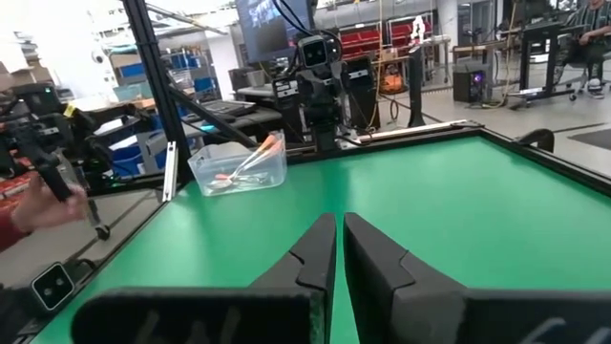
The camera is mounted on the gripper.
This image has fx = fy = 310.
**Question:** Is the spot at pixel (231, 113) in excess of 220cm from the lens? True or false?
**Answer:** False

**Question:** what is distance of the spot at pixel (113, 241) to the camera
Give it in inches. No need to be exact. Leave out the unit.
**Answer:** 21

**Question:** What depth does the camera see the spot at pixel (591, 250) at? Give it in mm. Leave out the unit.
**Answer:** 324

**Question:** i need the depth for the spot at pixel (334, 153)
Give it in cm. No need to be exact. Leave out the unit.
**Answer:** 76

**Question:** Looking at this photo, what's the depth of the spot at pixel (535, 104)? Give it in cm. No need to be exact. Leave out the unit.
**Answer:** 391

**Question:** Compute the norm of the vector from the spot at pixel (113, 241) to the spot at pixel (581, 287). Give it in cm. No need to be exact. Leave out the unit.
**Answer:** 64

